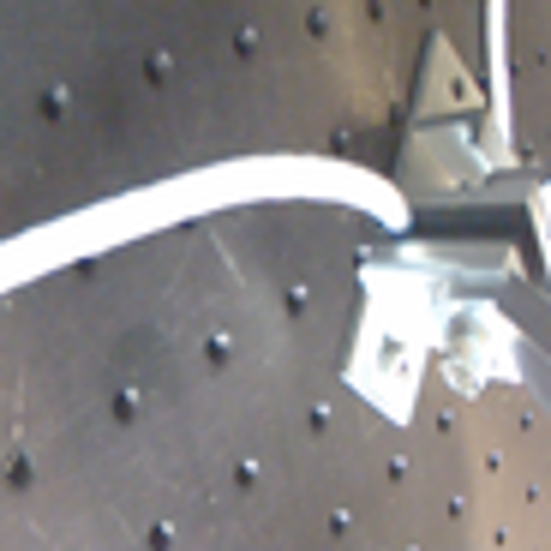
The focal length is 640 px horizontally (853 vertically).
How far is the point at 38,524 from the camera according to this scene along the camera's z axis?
120 millimetres

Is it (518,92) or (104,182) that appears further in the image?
(518,92)

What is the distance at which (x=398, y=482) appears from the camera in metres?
0.188

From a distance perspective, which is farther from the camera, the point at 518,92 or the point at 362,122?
the point at 518,92

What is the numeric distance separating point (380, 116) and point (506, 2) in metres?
0.087

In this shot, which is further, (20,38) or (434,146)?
(434,146)

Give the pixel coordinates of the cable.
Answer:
[152,224]

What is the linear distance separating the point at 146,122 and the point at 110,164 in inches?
0.44

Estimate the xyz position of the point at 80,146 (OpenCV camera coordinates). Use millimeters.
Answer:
(-40, -20, 126)

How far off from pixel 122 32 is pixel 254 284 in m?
0.054

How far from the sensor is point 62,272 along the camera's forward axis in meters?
0.124

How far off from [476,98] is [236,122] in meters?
0.097

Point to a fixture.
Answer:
[452,98]

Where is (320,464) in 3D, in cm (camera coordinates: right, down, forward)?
(1.2, 3.8, 16.8)

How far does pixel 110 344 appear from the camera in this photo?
13.1 centimetres

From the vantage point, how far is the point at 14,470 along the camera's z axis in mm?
118

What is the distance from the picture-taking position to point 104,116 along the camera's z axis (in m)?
0.129

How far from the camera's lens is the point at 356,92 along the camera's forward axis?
175 millimetres

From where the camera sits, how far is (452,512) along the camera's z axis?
20.8 centimetres
